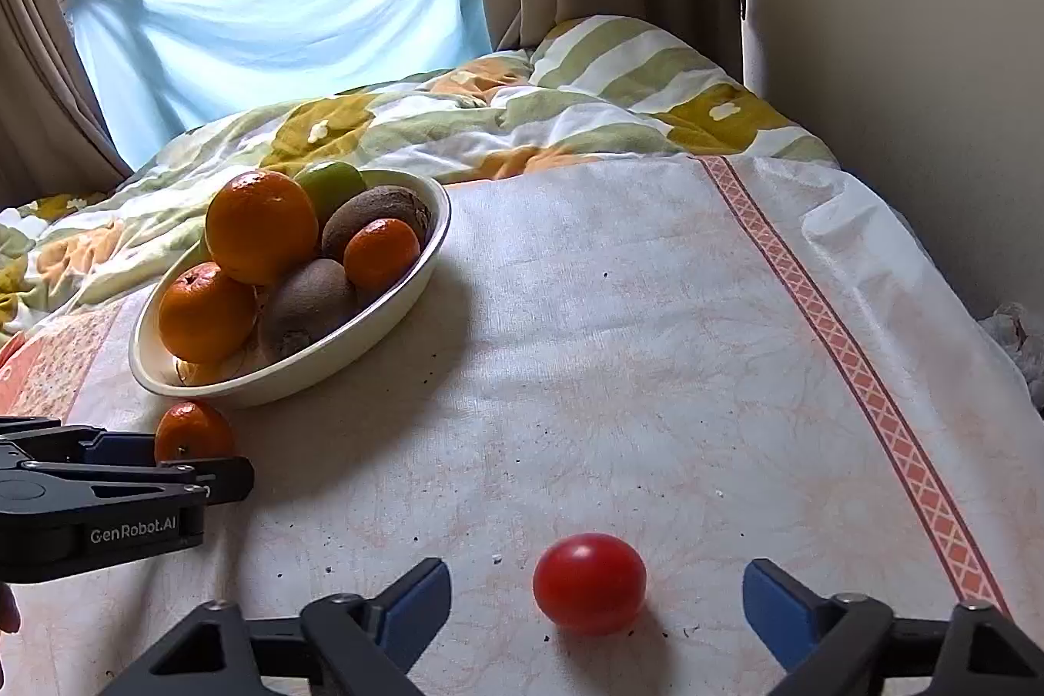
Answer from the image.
For my lab report, what is the width of the red tomato? about 1.3 in
So how far away from us is the red tomato in this picture? about 6.3 in
